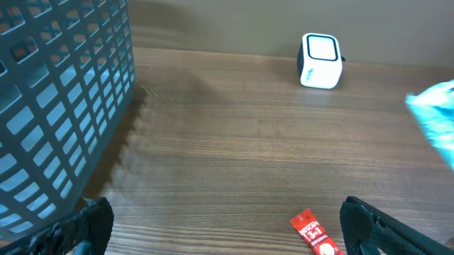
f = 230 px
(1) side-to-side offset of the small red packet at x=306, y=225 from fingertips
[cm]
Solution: right: 11 cm
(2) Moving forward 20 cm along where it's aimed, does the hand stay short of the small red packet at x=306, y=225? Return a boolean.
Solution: false
